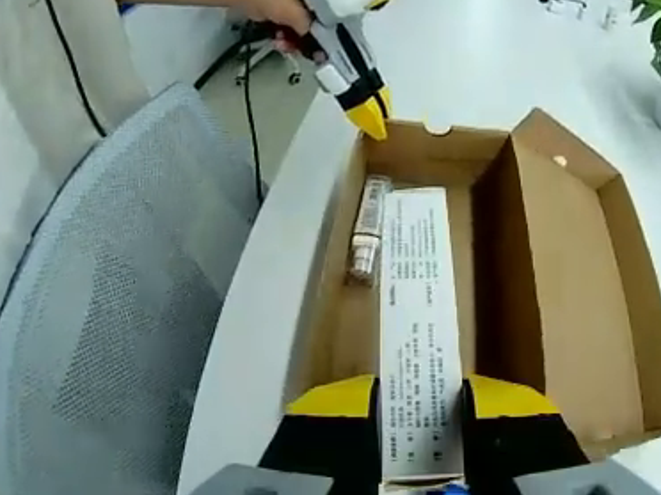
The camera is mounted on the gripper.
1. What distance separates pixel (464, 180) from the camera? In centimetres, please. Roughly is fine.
39 centimetres
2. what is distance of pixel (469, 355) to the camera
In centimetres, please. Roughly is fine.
30 centimetres
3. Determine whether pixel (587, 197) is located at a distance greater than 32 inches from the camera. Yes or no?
no
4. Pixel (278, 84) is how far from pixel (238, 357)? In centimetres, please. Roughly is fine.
194 centimetres
